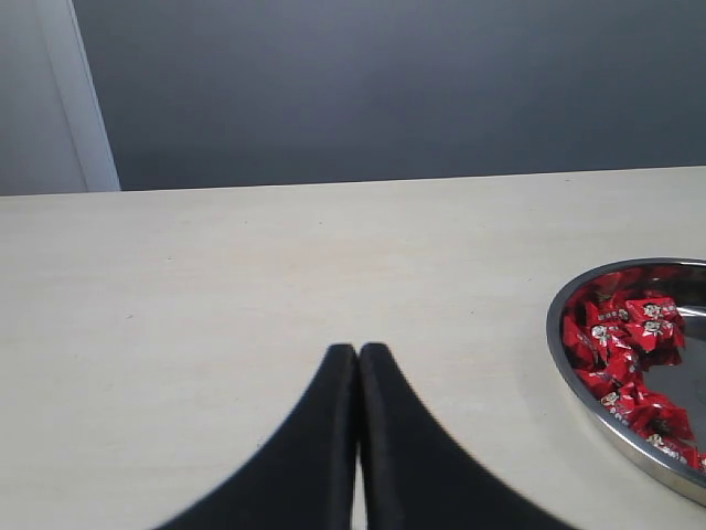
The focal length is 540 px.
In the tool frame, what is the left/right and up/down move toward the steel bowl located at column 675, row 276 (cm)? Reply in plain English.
Go 26.8 cm to the right and 11.6 cm down.

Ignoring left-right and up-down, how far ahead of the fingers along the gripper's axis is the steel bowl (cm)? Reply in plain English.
That'd be 31.5 cm.

